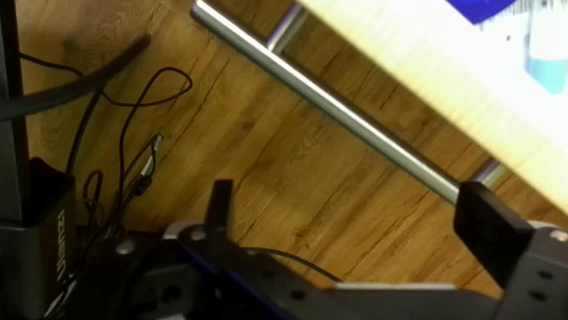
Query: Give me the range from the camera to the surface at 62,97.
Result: About 23.0cm.
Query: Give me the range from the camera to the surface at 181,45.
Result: About 88.0cm.
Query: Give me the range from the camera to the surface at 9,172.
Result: About 23.0cm.
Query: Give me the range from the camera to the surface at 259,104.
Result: About 94.7cm.
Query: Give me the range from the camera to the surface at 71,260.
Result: About 30.4cm.
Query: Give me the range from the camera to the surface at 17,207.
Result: About 24.0cm.
